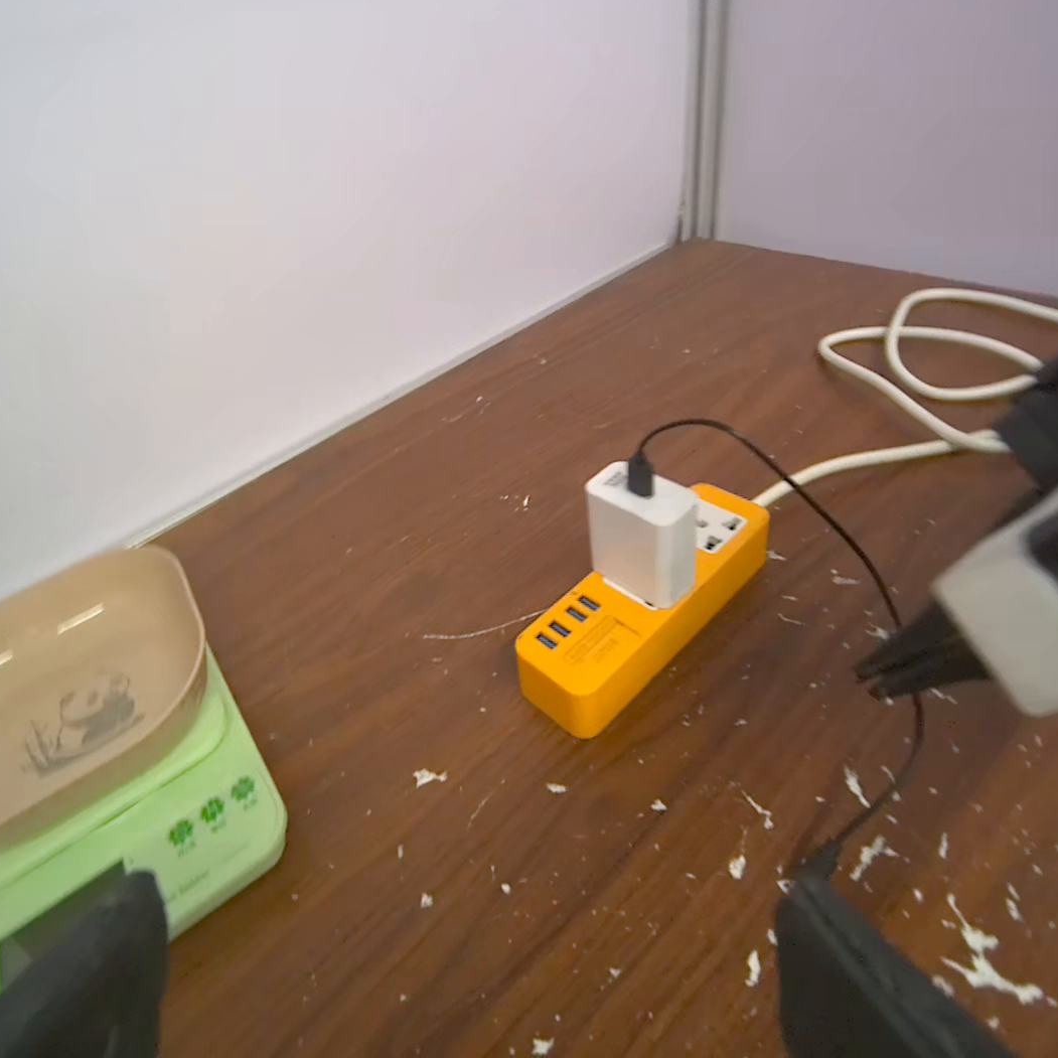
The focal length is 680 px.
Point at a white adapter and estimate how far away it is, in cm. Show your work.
Position in the image: (637, 526)
Edges: (590, 534), (696, 536)
Size in pixels = √((696 - 590)² + (536 - 534)²) = 106 px
Physical size ≈ 5.0 cm
Distance from the camera = focal length × physical size / size in pixels = 680 × 5.0 / 106 = 32.1 cm
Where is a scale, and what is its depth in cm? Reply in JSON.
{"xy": [194, 820], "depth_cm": 30.0}
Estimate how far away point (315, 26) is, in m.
0.481
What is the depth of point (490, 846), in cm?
29.2
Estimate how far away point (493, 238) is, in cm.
65.0
